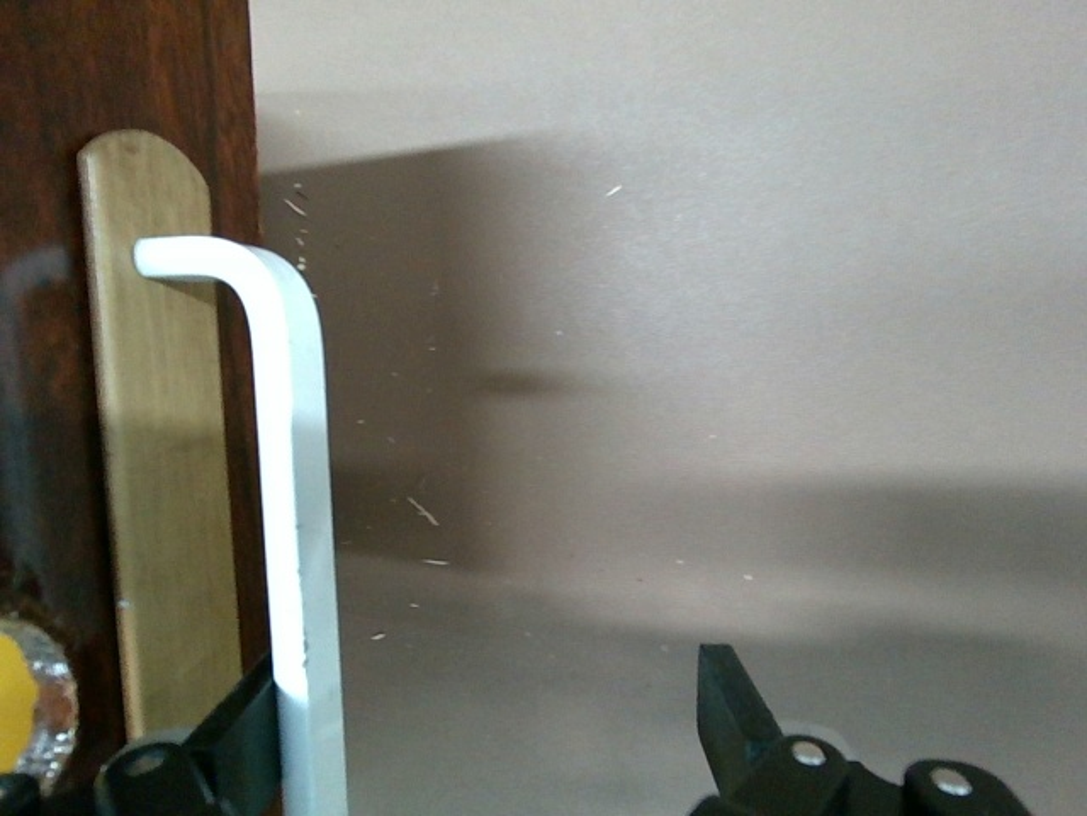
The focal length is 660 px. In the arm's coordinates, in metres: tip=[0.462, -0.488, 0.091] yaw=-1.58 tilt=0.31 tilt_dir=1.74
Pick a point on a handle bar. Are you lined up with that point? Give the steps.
Handle bar: pixel (303, 561)
Spot straight below the gripper: (599, 539)
Error right in the picture ≈ -0.020 m
Error up in the picture ≈ 0.042 m, after correcting for the viewing angle (in raw pixels, the point is below the landing spot)
Picture right, in the arm's axes = (cos(yaw), sin(yaw)) = (cos(-1.58), sin(-1.58)) = (-0.009, -1.000)
Picture up, in the arm's axes = (-sin(yaw), cos(yaw)) = (1.000, -0.009)
Move = error right · picture right + error up · picture up = -0.020 · (-0.009, -1.000) + 0.042 · (1.000, -0.009) = (0.042, 0.020) m
Goal = tip + move = (0.462, -0.488) + (0.042, 0.020) = (0.504, -0.468) m
Distance to move = √(0.042² + 0.020²) = 0.047 m
Lined up (within 0.02 m)? 0.047 ≥ 0.02, so no
